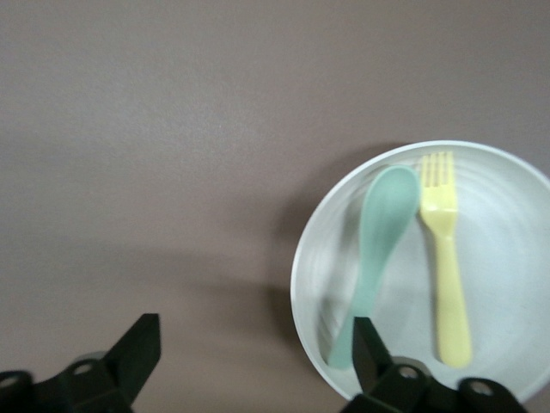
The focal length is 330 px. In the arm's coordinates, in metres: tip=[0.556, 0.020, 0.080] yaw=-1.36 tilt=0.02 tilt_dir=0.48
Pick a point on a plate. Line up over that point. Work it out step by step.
Plate: at (503, 194)
Where the gripper would land: (264, 285)
Offset right in the picture ~ 0.174 m
Offset up in the picture ~ 0.065 m
Picture right, in the arm's axes = (cos(yaw), sin(yaw)) = (cos(-1.36), sin(-1.36)) = (0.209, -0.978)
Picture up, in the arm's axes = (-sin(yaw), cos(yaw)) = (0.978, 0.209)
Move = offset right * picture right + offset up * picture up = 0.174 * (0.209, -0.978) + 0.065 * (0.978, 0.209) = (0.100, -0.157) m
Target = tip + move = (0.556, 0.020) + (0.100, -0.157) = (0.656, -0.137) m
Distance to move = sqrt(0.100**2 + (-0.157)**2) = 0.186 m
Lined up to begin with (within 0.02 m)? 0.186 >= 0.02, so no
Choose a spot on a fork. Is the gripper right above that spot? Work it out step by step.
Fork: at (438, 200)
Where the gripper would land: (264, 285)
Offset right in the picture ~ 0.126 m
Offset up in the picture ~ 0.062 m
Picture right, in the arm's axes = (cos(yaw), sin(yaw)) = (cos(-1.36), sin(-1.36)) = (0.209, -0.978)
Picture up, in the arm's axes = (-sin(yaw), cos(yaw)) = (0.978, 0.209)
Move = offset right * picture right + offset up * picture up = 0.126 * (0.209, -0.978) + 0.062 * (0.978, 0.209) = (0.087, -0.110) m
Target = tip + move = (0.556, 0.020) + (0.087, -0.110) = (0.643, -0.090) m
Distance to move = sqrt(0.087**2 + (-0.110)**2) = 0.140 m
Lined up (within 0.02 m)? 0.140 >= 0.02, so no
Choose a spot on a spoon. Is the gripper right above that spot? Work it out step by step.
Spoon: at (392, 198)
Where the gripper would land: (264, 285)
Offset right in the picture ~ 0.090 m
Offset up in the picture ~ 0.064 m
Picture right, in the arm's axes = (cos(yaw), sin(yaw)) = (cos(-1.36), sin(-1.36)) = (0.209, -0.978)
Picture up, in the arm's axes = (-sin(yaw), cos(yaw)) = (0.978, 0.209)
Move = offset right * picture right + offset up * picture up = 0.090 * (0.209, -0.978) + 0.064 * (0.978, 0.209) = (0.081, -0.075) m
Target = tip + move = (0.556, 0.020) + (0.081, -0.075) = (0.637, -0.055) m
Distance to move = sqrt(0.081**2 + (-0.075)**2) = 0.110 m
Lined up (within 0.02 m)? 0.110 >= 0.02, so no
